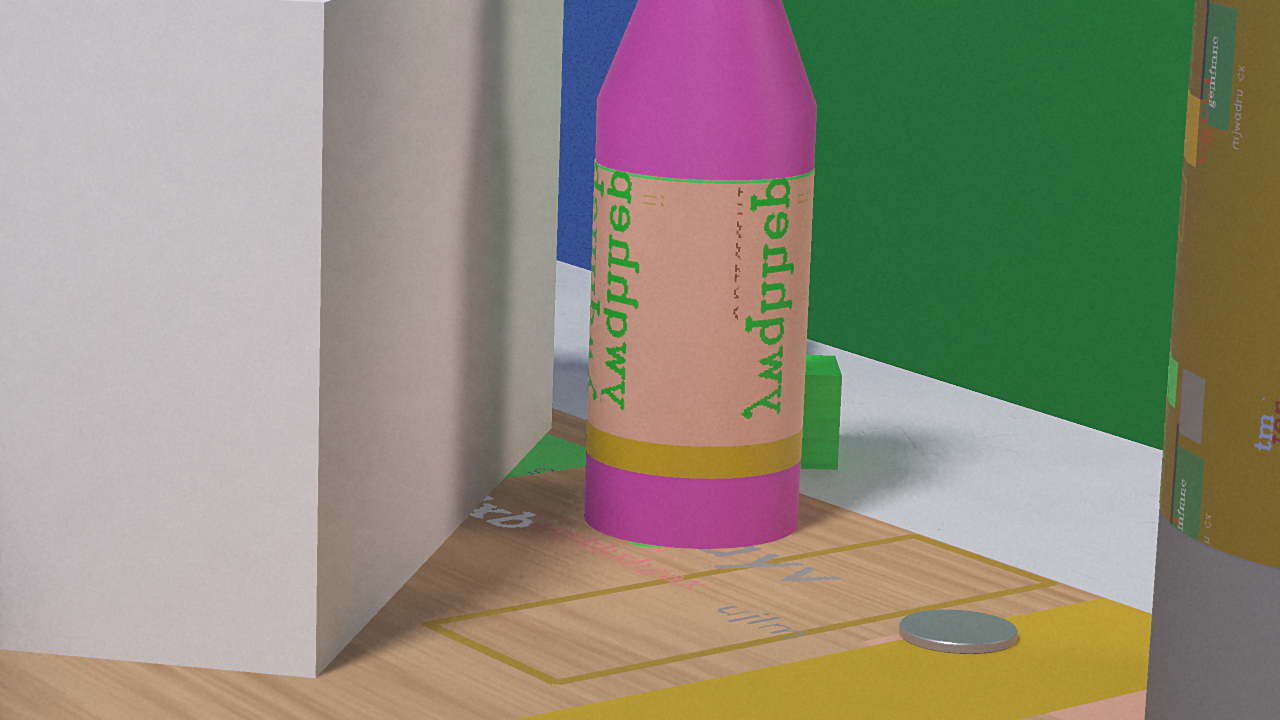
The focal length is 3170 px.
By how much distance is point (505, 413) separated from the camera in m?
0.703

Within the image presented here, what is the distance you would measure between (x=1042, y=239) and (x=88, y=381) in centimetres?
61.5

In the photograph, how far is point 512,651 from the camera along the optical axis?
0.582m

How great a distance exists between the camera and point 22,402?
1.844 ft

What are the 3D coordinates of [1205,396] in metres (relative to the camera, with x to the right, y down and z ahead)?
(0.092, 0.006, 0.516)

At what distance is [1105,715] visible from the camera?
557mm

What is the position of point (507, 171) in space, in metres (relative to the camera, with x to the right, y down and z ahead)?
(-0.029, -0.041, 0.687)

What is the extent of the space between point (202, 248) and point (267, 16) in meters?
0.042

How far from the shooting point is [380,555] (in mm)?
602

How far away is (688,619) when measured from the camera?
0.605m

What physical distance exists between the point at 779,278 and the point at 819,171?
58.4 centimetres

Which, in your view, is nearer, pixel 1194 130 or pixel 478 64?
pixel 1194 130

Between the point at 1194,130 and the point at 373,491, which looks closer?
the point at 1194,130

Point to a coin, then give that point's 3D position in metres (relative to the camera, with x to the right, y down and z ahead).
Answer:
(958,631), at (0.060, 0.051, 0.596)

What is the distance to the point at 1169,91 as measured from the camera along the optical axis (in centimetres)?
106.2

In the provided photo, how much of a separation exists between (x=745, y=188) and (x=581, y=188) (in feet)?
10.112

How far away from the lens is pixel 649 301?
64.6 cm

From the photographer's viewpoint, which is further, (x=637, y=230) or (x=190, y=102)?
(x=637, y=230)
